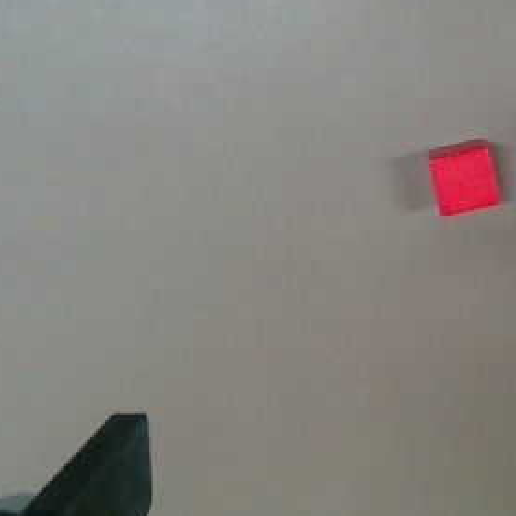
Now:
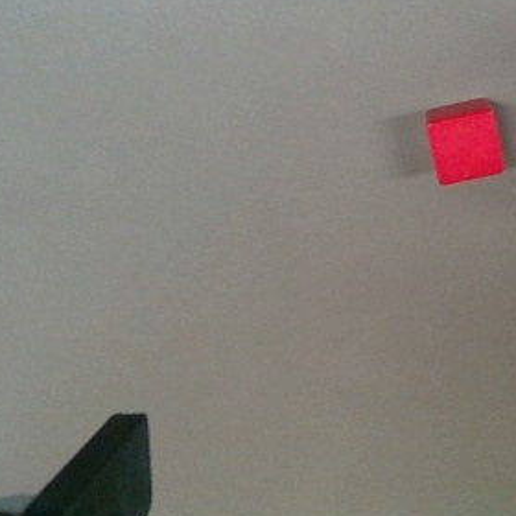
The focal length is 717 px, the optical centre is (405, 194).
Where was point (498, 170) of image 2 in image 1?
[494, 203]
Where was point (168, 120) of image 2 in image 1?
[195, 160]
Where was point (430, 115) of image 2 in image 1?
[432, 153]
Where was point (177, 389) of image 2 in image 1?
[195, 415]
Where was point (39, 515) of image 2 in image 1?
on the gripper
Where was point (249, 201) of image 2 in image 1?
[267, 234]
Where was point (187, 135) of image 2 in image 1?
[211, 173]
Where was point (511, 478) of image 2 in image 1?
[511, 502]
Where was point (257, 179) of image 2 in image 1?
[274, 214]
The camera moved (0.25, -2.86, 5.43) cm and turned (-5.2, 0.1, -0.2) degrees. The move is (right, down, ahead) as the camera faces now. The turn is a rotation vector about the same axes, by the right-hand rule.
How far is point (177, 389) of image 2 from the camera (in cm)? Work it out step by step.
In image 1: (195, 415)
Lens distortion: small
Corrected for the turn = (195, 415) rotated by (5.2, -0.1, 0.2) degrees = (198, 345)
Disparity in y = 345 - 389 = -44 px
Pixels from centre = 345 - 194 = 151 px
Depth = (focal length * move down - pixels from centre * move ahead) / disparity = (717 * (-2.86) - 151 * 5.43) / (-44) = (-2050.62 - 819.93) / (-44) = -2870.55 / (-44) = 65.2 cm
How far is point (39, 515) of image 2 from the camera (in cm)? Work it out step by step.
In image 1: it moves with the camera, so can't triangulate
Depth ≈ 11.6 cm
